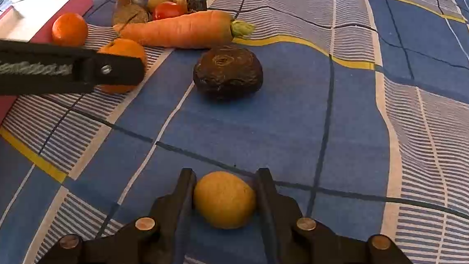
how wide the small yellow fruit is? 0.028 m
